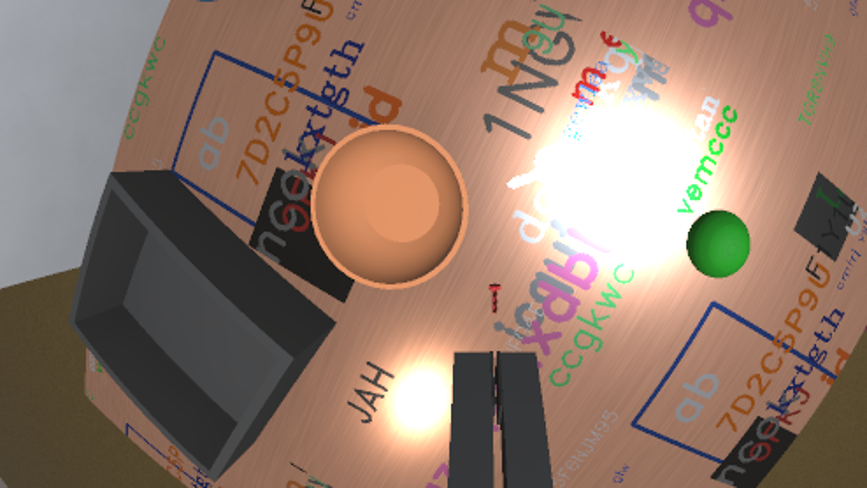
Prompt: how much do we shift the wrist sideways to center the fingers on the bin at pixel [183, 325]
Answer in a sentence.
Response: It's 0.238 m left.

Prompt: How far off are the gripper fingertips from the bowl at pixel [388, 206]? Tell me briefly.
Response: About 0.155 m.

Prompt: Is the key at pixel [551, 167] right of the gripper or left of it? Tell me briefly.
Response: Right.

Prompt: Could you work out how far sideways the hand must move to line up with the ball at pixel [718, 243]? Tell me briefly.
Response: Around 0.128 m right.

